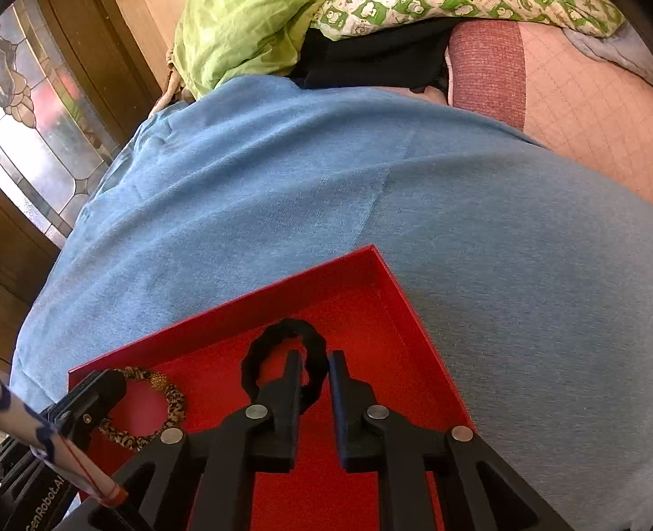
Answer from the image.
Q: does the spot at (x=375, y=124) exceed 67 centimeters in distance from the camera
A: No.
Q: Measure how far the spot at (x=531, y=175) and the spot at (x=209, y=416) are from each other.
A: Approx. 35.1 centimeters.
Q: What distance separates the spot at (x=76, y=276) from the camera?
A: Approx. 21.9 centimeters.
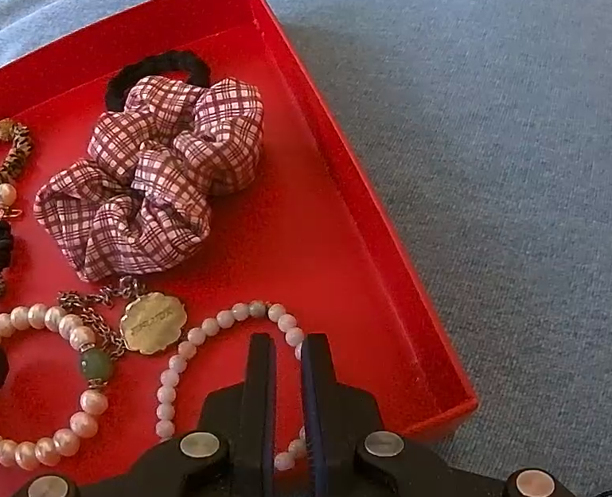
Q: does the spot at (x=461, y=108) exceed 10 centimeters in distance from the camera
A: Yes.
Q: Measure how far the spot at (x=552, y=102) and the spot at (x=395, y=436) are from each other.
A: Approx. 17.6 centimeters.
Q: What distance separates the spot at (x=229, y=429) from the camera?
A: Approx. 8.7 centimeters.
